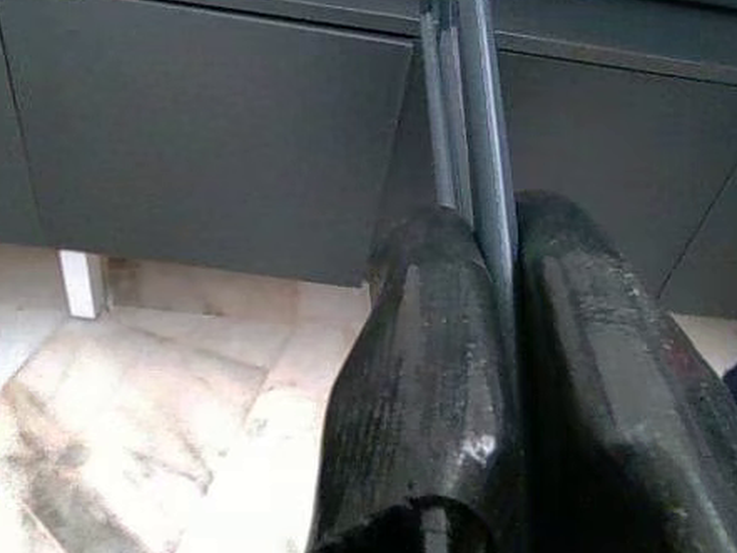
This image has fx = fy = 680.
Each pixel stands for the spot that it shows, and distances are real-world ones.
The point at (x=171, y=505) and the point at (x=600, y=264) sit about 861 millimetres from each other.
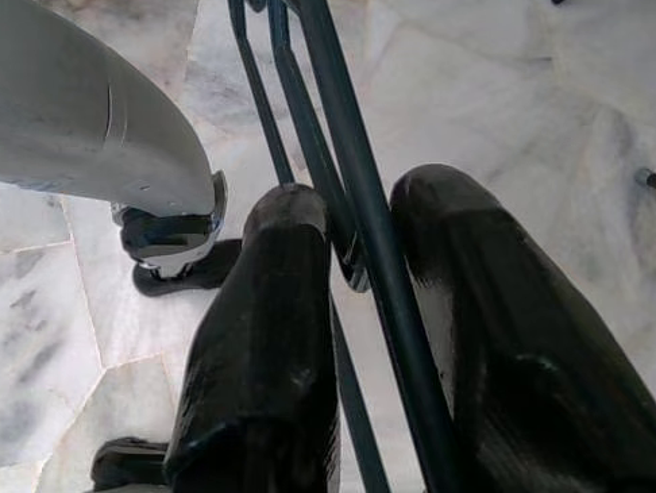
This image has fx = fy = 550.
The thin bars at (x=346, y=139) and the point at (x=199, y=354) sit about 46 millimetres from each other.
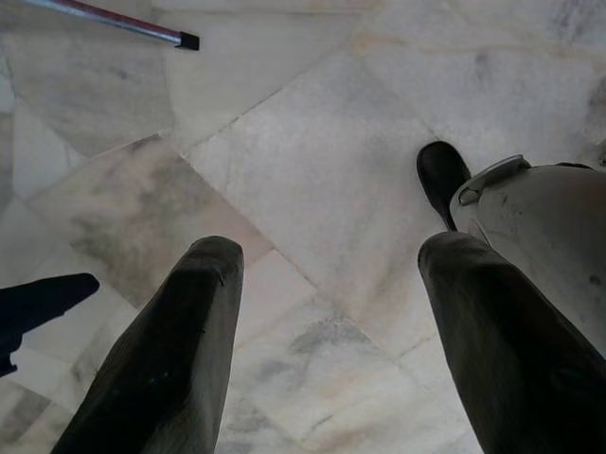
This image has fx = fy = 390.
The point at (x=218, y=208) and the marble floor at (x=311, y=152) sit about 195 millimetres from each other.
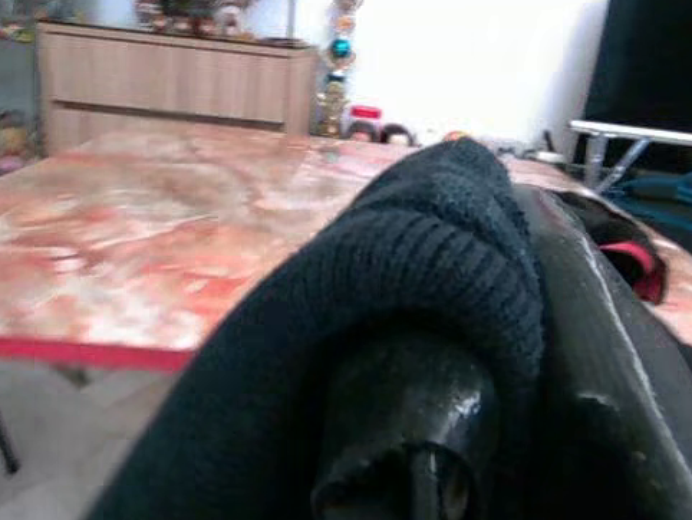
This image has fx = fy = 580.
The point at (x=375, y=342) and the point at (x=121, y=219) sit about 655 millimetres from each other.
